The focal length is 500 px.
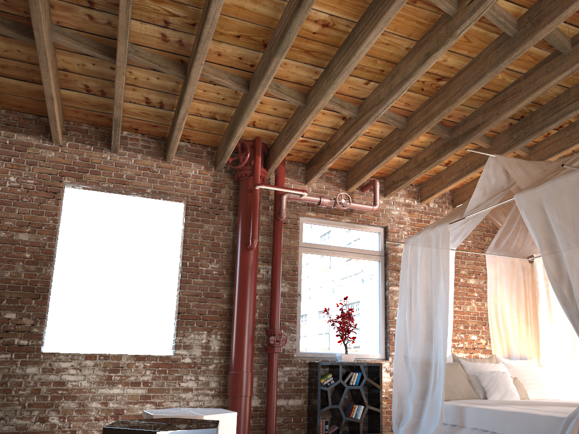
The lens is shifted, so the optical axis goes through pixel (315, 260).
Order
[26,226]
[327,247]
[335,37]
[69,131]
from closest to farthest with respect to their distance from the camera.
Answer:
[335,37] < [26,226] < [69,131] < [327,247]

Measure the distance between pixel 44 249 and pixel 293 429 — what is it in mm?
3350

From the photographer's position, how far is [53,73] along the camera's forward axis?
4.35 meters

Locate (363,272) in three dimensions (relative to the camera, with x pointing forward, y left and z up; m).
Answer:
(6.65, -0.66, -0.17)

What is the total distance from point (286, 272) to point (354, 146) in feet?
5.70

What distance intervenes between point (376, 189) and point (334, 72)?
7.40 ft

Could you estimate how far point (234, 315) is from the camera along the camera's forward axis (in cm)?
553

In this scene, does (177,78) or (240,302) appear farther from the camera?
(240,302)

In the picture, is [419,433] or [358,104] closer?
[419,433]

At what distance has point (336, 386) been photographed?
238 inches

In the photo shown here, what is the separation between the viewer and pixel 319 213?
646cm

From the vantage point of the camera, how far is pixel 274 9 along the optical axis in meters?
3.88

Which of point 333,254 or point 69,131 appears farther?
point 333,254

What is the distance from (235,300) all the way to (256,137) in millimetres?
1913

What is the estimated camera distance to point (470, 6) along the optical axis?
3.62 m

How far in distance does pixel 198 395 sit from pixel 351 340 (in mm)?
1873

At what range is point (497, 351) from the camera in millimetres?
5573

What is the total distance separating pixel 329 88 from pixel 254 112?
0.81 m

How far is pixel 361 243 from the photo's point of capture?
672 centimetres

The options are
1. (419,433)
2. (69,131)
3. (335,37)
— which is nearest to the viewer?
(335,37)

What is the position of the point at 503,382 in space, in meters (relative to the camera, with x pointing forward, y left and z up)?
(4.90, -1.86, -1.20)

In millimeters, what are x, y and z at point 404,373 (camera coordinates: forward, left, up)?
(4953, -901, -1130)

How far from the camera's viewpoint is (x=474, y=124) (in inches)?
207
